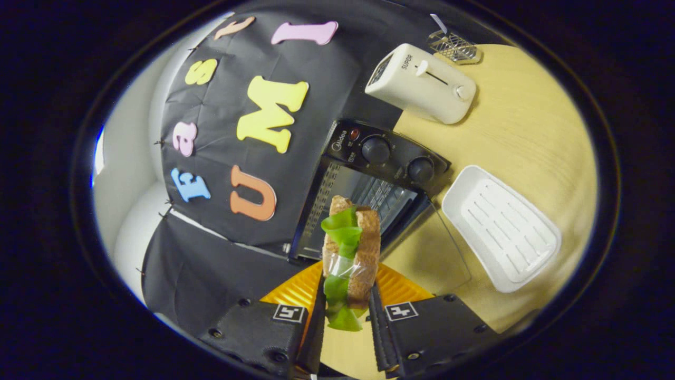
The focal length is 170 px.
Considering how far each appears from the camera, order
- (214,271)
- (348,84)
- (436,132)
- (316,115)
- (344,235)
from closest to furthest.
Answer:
(344,235) → (436,132) → (348,84) → (316,115) → (214,271)

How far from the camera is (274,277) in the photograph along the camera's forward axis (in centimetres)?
85.0

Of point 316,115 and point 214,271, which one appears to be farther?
point 214,271

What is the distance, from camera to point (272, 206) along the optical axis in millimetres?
871

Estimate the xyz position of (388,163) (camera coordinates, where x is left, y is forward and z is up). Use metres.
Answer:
(-0.061, 0.196, 0.042)

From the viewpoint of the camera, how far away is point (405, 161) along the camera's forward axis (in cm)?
19.5

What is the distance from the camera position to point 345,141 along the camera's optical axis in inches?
7.07

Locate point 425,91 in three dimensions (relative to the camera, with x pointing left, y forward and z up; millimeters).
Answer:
(-138, 193, 184)

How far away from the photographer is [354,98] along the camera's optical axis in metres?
0.547

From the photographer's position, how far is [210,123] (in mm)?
604

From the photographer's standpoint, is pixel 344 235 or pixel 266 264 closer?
pixel 344 235

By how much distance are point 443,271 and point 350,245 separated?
16.7 cm

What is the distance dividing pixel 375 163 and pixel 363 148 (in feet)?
0.084

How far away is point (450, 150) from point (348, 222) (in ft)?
0.836

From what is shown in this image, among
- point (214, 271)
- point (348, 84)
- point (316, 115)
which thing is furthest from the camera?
point (214, 271)

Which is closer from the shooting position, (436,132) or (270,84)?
(436,132)

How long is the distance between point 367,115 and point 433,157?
489 mm

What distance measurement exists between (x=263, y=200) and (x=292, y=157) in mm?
332

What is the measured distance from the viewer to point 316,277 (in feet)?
0.336

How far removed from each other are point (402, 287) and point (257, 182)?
0.861m

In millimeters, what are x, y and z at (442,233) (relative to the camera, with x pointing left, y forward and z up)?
(-145, 200, -62)

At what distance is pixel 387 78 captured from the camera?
19.1 centimetres

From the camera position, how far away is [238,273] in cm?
79.2
